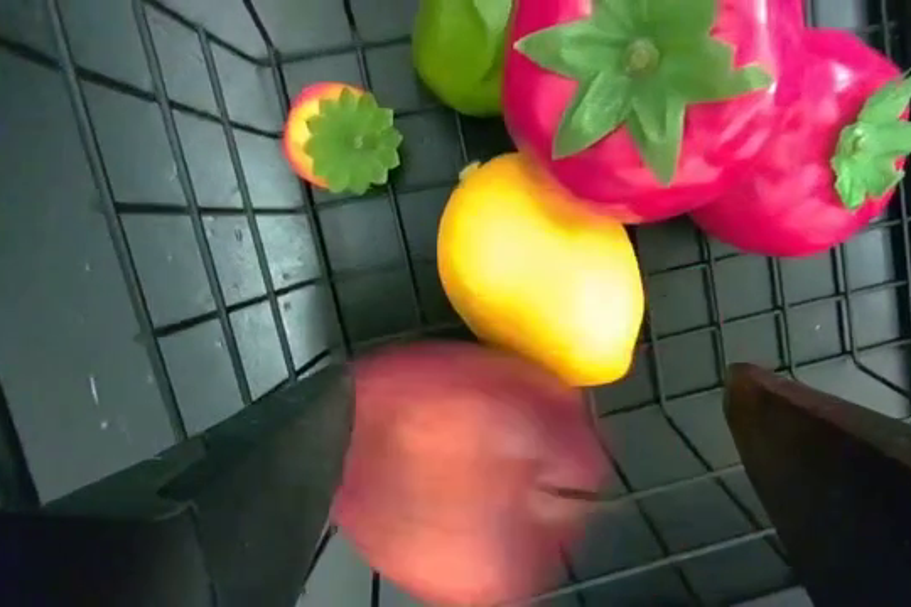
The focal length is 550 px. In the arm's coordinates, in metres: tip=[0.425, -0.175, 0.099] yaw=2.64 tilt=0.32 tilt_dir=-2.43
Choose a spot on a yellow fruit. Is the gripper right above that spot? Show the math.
Yellow fruit: pixel (535, 258)
Spot straight below the gripper: (520, 356)
Offset right in the image ≈ 0.004 m
Offset up in the image ≈ 0.027 m
Image right, in the arm's axes = (cos(yaw), sin(yaw)) = (cos(2.64), sin(2.64)) = (-0.877, 0.481)
Image up, in the arm's axes = (-sin(yaw), cos(yaw)) = (-0.481, -0.877)
Move = offset right · image right + offset up · image up = 0.004 · (-0.877, 0.481) + 0.027 · (-0.481, -0.877) = (-0.016, -0.022) m
Target = tip + move = (0.425, -0.175) + (-0.016, -0.022) = (0.409, -0.197) m
Length of the move = √((-0.016)² + (-0.022)²) = 0.027 m
Lined up (within 0.02 m)? 0.027 ≥ 0.02, so no
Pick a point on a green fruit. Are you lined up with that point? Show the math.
Green fruit: pixel (461, 26)
Spot straight below the gripper: (520, 356)
Offset right in the image ≈ -0.016 m
Offset up in the image ≈ 0.092 m
Image right, in the arm's axes = (cos(yaw), sin(yaw)) = (cos(2.64), sin(2.64)) = (-0.877, 0.481)
Image up, in the arm's axes = (-sin(yaw), cos(yaw)) = (-0.481, -0.877)
Move = offset right · image right + offset up · image up = -0.016 · (-0.877, 0.481) + 0.092 · (-0.481, -0.877) = (-0.030, -0.088) m
Target = tip + move = (0.425, -0.175) + (-0.030, -0.088) = (0.395, -0.263) m
Length of the move = √((-0.030)² + (-0.088)²) = 0.093 m
Lined up (within 0.02 m)? 0.093 ≥ 0.02, so no
